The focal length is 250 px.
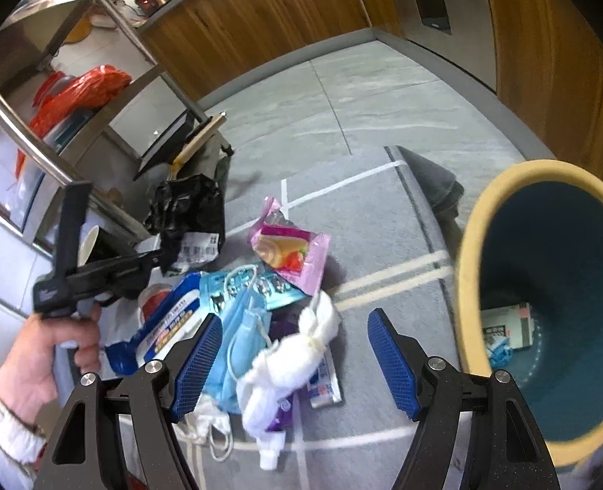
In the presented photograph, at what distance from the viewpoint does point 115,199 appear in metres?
0.501

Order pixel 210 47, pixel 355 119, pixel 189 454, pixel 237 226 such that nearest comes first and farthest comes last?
pixel 189 454, pixel 237 226, pixel 355 119, pixel 210 47

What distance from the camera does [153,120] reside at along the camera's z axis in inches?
35.62

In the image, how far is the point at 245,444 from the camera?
0.167m

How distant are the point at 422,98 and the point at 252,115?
2.416 ft

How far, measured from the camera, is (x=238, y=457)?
0.161m

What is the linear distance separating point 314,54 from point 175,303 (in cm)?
154.6

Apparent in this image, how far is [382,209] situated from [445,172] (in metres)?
0.161

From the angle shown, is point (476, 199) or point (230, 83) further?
point (230, 83)

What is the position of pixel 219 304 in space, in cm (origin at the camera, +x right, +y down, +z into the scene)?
(-6.7, 4.8, 19.0)

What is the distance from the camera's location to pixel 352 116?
2.383 ft

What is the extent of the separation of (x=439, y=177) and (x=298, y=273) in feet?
0.815

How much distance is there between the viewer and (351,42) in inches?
43.39

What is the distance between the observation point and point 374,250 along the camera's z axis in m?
0.215

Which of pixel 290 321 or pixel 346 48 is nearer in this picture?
pixel 290 321

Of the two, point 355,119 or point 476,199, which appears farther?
point 355,119

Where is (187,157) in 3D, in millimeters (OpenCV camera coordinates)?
(-301, -235, 584)

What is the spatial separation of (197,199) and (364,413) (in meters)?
0.253

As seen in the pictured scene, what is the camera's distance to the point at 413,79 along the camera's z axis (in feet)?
2.368

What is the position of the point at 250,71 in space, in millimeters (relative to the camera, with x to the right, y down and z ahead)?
(-307, -1067, 1239)

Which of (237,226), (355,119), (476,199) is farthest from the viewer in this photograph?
(355,119)

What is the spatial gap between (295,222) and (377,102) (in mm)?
693

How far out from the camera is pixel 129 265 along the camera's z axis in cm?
17.3
